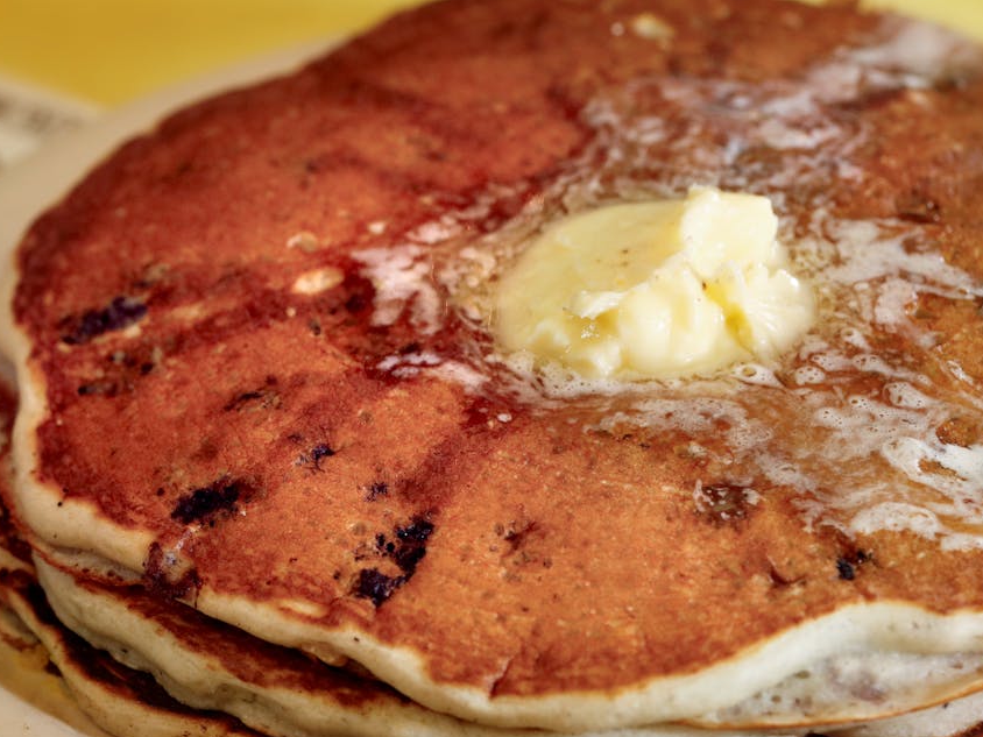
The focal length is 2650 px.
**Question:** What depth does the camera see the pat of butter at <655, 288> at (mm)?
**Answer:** 355 millimetres

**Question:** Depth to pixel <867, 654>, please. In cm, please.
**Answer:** 32.7 centimetres

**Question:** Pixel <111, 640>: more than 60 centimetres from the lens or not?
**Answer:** No

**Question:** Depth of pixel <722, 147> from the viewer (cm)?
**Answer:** 39.7 centimetres

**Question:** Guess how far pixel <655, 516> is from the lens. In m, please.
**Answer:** 0.336 metres

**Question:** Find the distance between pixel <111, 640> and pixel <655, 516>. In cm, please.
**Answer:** 7.6 centimetres

